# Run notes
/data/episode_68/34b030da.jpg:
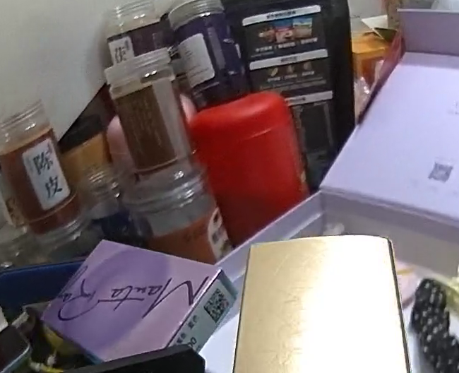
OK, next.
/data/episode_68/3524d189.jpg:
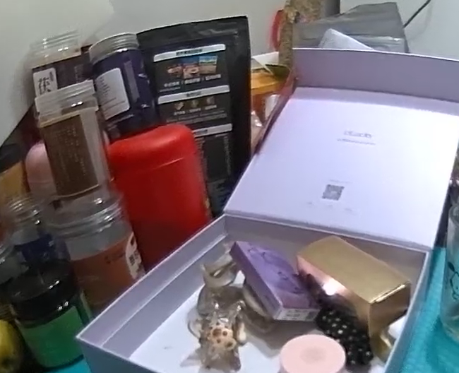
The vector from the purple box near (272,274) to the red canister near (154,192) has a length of 15 centimetres.
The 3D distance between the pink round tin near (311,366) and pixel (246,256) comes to 12 centimetres.
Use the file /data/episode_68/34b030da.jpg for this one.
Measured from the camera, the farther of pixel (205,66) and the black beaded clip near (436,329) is pixel (205,66).
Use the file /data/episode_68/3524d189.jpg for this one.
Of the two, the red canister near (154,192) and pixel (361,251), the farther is the red canister near (154,192).
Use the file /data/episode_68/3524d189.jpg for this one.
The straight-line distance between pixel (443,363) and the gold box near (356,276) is 10 centimetres.
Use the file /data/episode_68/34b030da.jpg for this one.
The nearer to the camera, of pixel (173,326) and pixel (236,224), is pixel (173,326).
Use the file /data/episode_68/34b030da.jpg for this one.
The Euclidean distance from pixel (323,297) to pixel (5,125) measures 35 centimetres.
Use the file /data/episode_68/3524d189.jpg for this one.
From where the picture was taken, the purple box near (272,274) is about 37 centimetres away.
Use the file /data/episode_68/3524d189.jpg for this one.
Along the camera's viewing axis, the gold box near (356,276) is 33 centimetres out.
